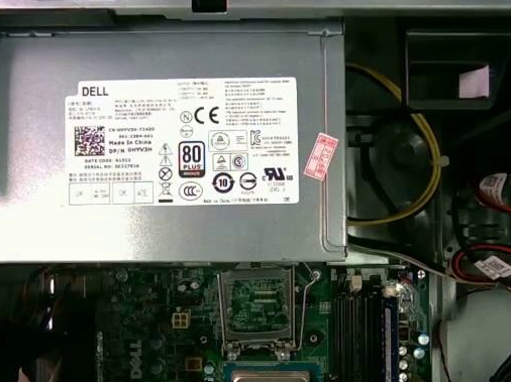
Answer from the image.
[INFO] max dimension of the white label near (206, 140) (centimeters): 8
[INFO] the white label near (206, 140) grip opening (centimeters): 4
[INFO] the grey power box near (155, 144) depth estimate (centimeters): 13
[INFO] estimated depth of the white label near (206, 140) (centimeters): 13
